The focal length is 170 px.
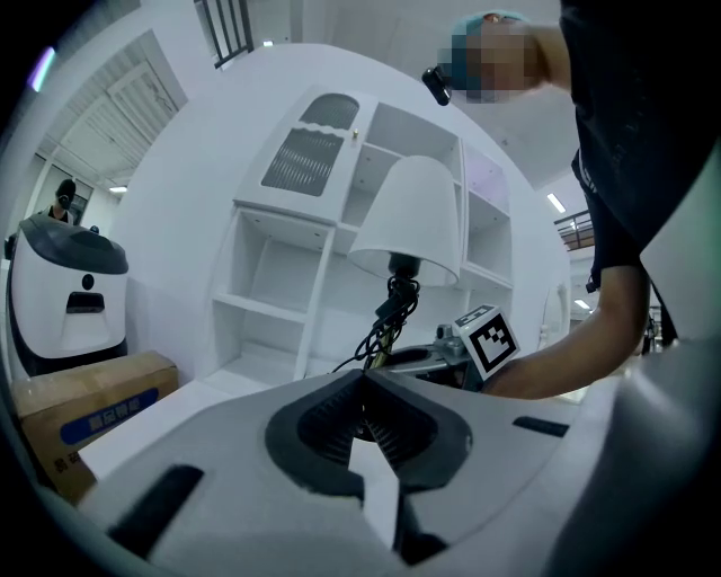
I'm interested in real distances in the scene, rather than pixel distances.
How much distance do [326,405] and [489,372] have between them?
0.192 m

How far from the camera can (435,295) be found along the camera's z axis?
734mm

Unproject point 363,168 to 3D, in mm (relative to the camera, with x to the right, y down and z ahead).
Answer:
(8, -446, 563)

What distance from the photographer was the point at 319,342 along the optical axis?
2.063ft

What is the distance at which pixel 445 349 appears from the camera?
20.3 centimetres

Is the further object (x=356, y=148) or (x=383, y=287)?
(x=383, y=287)

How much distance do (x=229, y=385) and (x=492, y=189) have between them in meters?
1.333

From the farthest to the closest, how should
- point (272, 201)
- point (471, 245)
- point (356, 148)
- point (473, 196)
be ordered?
point (471, 245)
point (473, 196)
point (356, 148)
point (272, 201)

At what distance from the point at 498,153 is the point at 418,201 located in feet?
5.383

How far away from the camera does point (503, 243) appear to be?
0.594 meters

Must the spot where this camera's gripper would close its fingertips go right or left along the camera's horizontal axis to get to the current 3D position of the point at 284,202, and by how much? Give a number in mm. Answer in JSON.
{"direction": "left", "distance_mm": 202}

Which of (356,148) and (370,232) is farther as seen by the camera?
(356,148)

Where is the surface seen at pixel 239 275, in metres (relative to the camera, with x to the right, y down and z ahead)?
(-0.376, -0.036, 0.461)

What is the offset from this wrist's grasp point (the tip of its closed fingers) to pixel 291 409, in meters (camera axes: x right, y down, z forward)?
(-0.036, -0.004, -0.053)

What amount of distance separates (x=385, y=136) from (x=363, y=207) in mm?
401

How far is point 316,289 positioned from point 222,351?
1.212 ft

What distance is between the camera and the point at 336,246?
0.575 m

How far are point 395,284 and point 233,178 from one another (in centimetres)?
82.0

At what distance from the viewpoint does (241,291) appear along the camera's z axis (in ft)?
1.638

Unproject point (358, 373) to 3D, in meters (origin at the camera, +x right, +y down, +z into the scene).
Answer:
(-0.001, 0.055, 0.101)

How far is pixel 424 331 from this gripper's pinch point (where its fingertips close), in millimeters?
675

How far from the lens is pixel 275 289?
1.963ft

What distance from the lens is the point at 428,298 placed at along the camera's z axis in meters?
0.727

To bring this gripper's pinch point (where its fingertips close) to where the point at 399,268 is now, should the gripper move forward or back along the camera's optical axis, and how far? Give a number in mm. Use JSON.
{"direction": "forward", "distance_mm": 109}

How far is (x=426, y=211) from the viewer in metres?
0.186

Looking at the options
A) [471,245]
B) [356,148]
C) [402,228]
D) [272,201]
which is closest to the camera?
[402,228]
